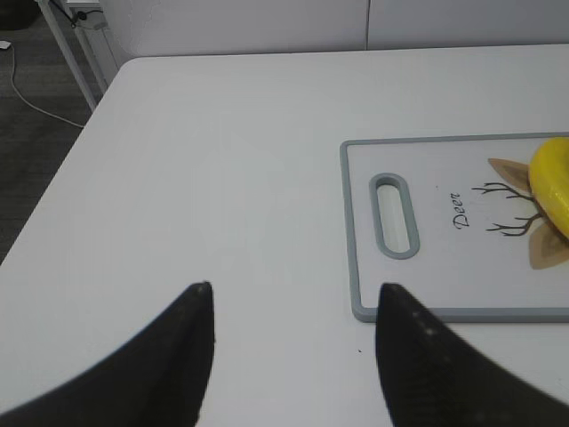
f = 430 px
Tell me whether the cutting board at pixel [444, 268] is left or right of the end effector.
right
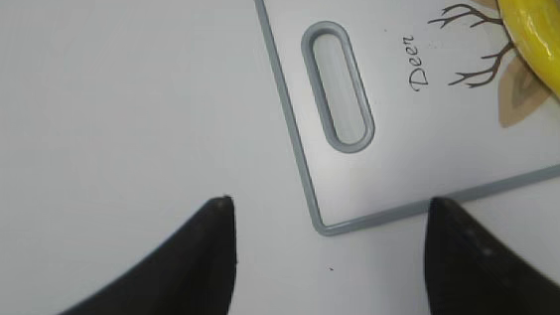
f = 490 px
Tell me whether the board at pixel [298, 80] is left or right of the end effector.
left
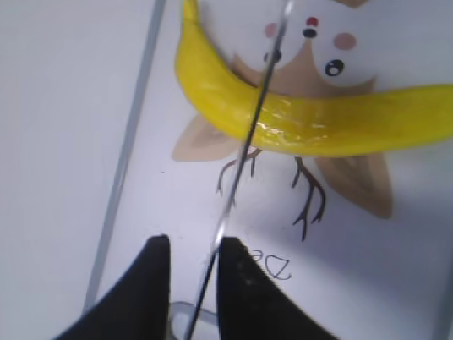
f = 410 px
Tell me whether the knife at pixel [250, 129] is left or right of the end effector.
right
